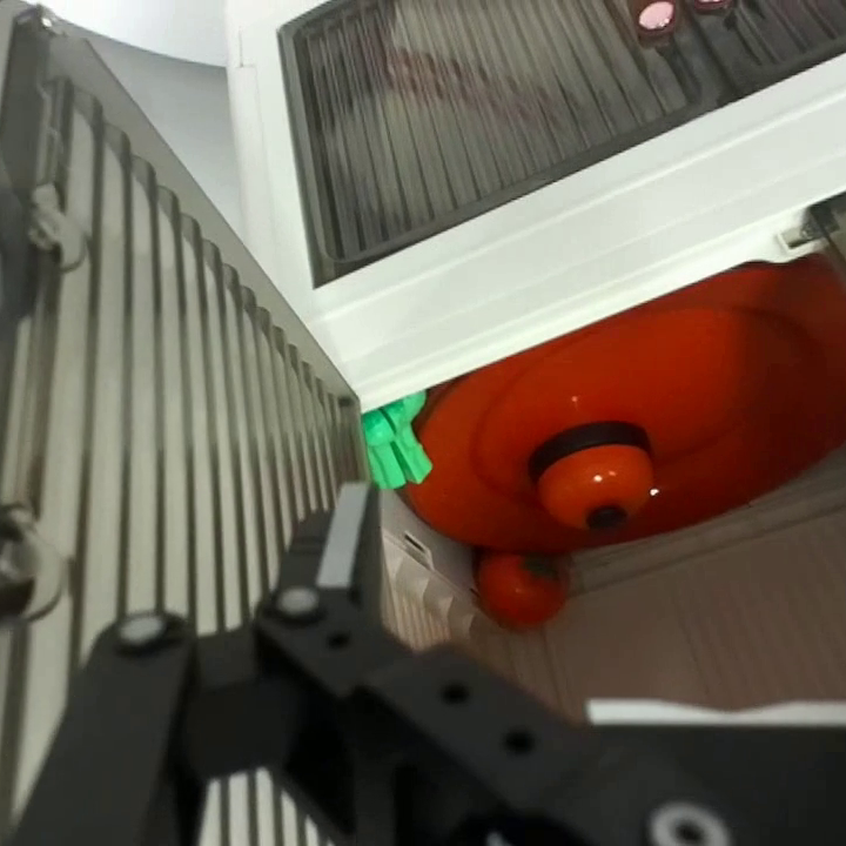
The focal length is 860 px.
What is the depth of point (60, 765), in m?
0.087
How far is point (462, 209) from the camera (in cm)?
39.2
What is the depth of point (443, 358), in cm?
36.7
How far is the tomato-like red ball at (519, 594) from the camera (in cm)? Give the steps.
Actual size ≈ 4.9 cm
Edge pixels: (515, 629), (525, 556)
Apparent size = √((525 − 515)² + (629 − 556)²) = 74 px
Depth = focal length × actual size ÷ apparent size = 860 × 4.9 ÷ 74 = 56.9 cm
